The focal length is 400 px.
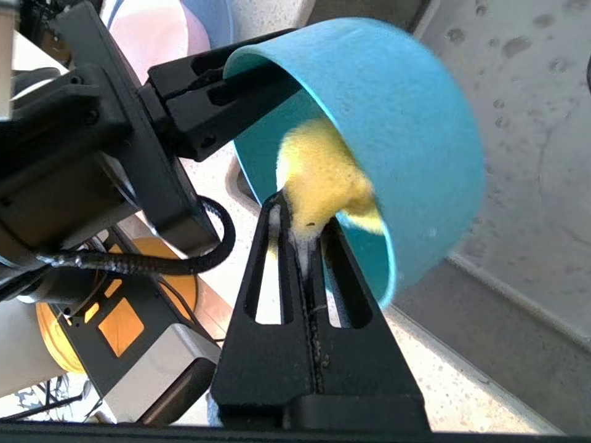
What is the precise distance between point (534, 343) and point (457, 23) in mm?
351

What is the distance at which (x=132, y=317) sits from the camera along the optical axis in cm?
48.5

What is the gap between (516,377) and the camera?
1.056 ft

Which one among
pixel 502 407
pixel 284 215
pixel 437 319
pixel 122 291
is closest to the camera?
pixel 284 215

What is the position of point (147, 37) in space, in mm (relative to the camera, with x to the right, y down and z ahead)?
(-141, -176, 363)

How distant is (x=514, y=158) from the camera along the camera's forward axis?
45.1 cm

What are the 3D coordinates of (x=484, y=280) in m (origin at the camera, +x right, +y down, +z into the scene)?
(0.214, 0.067, 0.470)

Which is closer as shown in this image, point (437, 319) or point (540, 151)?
point (437, 319)

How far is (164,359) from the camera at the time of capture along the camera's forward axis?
17.75 inches

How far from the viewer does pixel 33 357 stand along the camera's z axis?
140.0 cm

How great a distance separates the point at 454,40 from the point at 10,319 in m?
1.713

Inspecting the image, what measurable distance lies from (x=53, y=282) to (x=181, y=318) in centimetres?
15.7

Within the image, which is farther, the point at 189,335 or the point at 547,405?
the point at 189,335

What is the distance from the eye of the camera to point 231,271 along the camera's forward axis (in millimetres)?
393

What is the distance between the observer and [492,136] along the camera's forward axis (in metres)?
0.459

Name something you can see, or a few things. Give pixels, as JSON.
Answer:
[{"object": "sponge", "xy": [321, 178]}]

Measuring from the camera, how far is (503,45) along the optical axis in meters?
0.446

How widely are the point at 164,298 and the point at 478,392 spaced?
348mm
